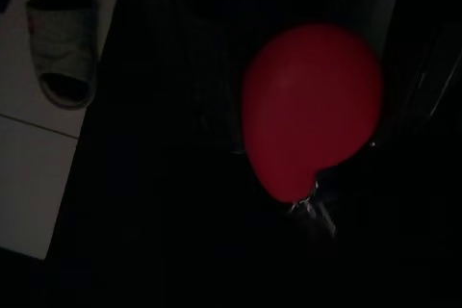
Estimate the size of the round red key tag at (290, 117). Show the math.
Actual size ≈ 3.5 cm
Endpoints: (247, 157), (368, 46)
Apparent size = √((368 − 247)² + (157 − 46)²) = 164 px
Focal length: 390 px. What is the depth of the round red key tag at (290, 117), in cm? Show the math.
Depth = focal length × actual size ÷ apparent size = 390 × 3.5 ÷ 164 = 8.3 cm
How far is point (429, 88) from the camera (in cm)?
7.7
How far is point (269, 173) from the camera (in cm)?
9.1
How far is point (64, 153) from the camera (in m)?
0.782
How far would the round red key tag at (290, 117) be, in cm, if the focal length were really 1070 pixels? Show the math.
Depth = focal length × actual size ÷ apparent size = 1070 × 3.5 ÷ 164 = 22.8 cm
